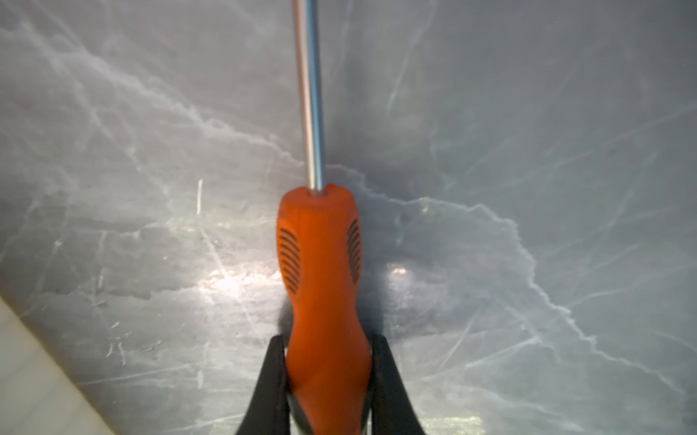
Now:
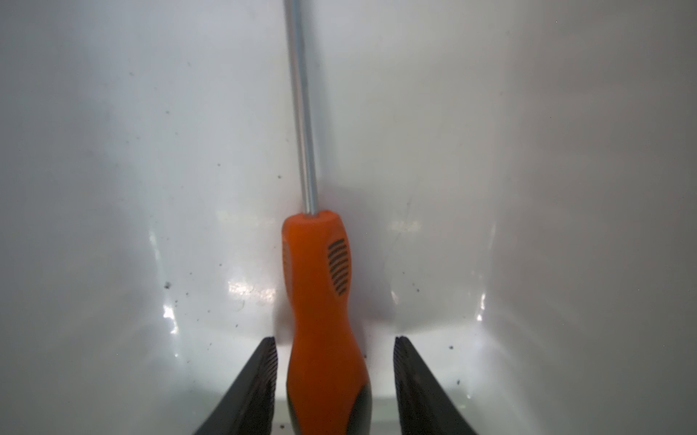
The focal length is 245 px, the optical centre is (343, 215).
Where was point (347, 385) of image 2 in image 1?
moved
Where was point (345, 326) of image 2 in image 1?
moved
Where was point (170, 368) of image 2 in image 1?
out of view
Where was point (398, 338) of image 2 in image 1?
on the gripper
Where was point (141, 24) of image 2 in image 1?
out of view
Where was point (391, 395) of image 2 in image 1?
out of view
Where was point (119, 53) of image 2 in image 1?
out of view
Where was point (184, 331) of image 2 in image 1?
out of view
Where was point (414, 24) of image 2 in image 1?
out of view
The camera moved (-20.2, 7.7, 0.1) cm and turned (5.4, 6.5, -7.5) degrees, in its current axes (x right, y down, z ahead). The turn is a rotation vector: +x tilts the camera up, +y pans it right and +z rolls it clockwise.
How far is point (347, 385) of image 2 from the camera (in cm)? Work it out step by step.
Match in image 1: it moved, so can't triangulate
Depth by eye: about 8.0 cm
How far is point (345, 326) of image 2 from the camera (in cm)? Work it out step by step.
Match in image 1: it moved, so can't triangulate
Depth by eye: about 8.3 cm
